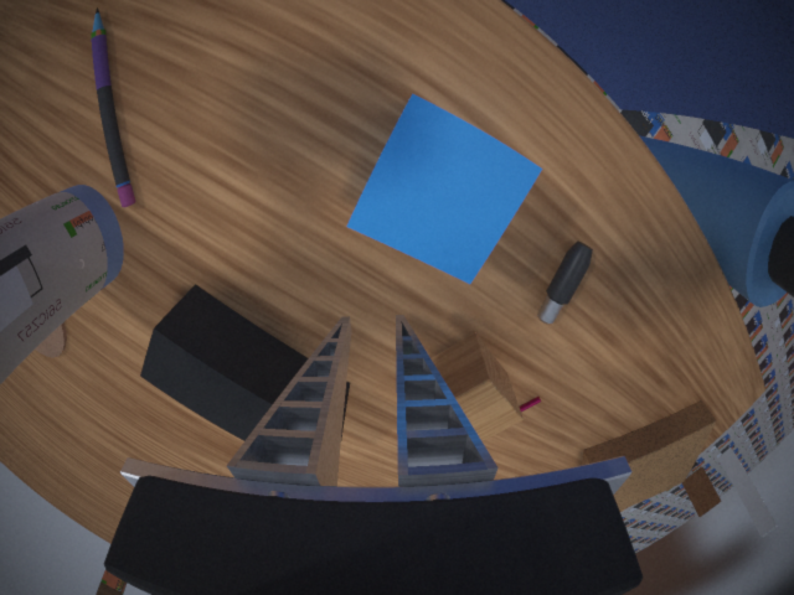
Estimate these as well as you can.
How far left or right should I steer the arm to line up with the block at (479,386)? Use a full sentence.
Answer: I need to move sideways to line up with the block at (479,386), and the move is 4.5 cm to the right.
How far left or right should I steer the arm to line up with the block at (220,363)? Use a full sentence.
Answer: I need to move sideways to line up with the block at (220,363), and the move is 6.9 cm to the left.
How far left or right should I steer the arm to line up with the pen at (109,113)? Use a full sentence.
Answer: I need to move sideways to line up with the pen at (109,113), and the move is 12.7 cm to the left.
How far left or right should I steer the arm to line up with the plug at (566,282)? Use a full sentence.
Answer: I need to move sideways to line up with the plug at (566,282), and the move is 8.7 cm to the right.
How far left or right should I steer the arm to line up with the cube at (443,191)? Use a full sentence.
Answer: I need to move sideways to line up with the cube at (443,191), and the move is 2.3 cm to the right.
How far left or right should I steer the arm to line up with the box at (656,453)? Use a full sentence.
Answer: I need to move sideways to line up with the box at (656,453), and the move is 21.0 cm to the right.
